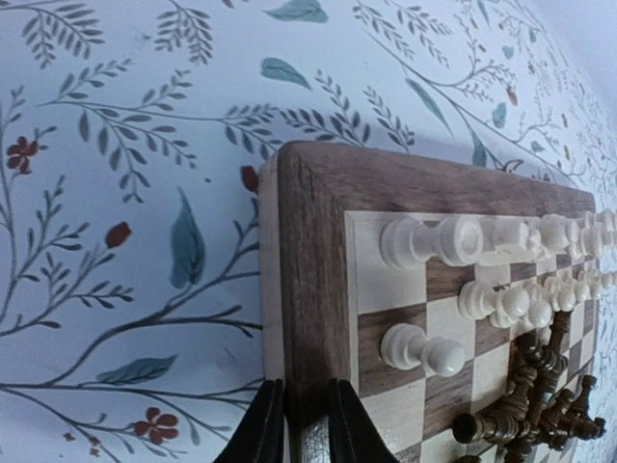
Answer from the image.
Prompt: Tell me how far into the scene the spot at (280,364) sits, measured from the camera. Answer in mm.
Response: 94 millimetres

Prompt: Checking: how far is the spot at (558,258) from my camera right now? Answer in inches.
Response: 6.9 inches

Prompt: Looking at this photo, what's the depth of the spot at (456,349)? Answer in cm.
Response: 9.9 centimetres

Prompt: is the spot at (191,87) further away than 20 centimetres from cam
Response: no

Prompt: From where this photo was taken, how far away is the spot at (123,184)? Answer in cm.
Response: 9.8 centimetres

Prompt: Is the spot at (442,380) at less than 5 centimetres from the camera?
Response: no

